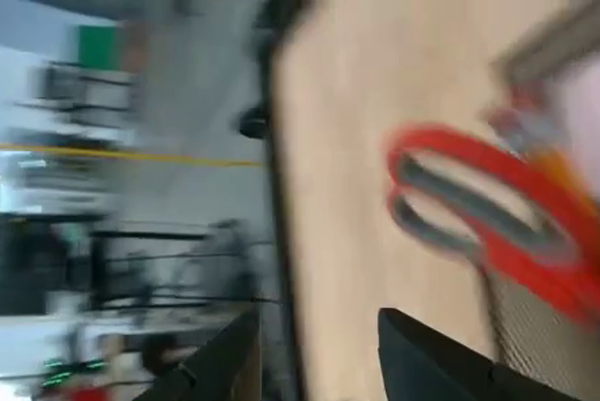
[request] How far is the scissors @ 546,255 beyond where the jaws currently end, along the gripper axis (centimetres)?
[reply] 7.2
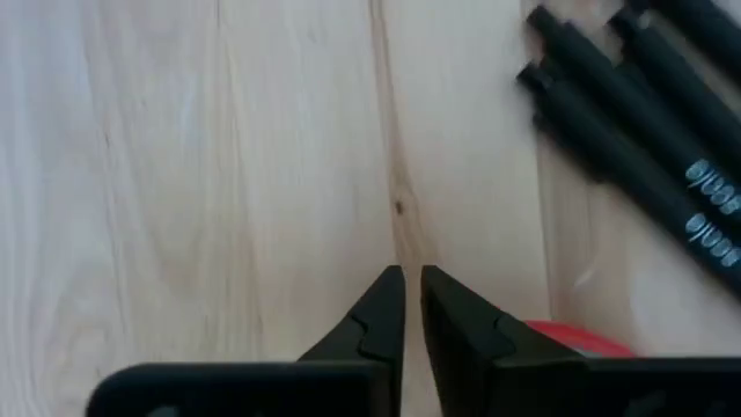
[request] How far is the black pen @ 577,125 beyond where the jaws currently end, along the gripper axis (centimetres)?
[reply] 2.4
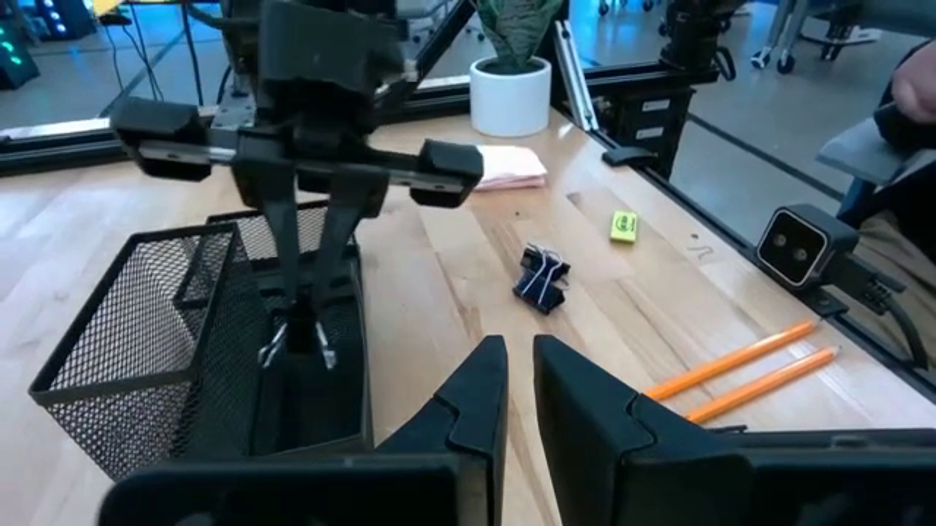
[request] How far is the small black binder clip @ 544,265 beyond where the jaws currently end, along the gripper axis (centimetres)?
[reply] 23.4
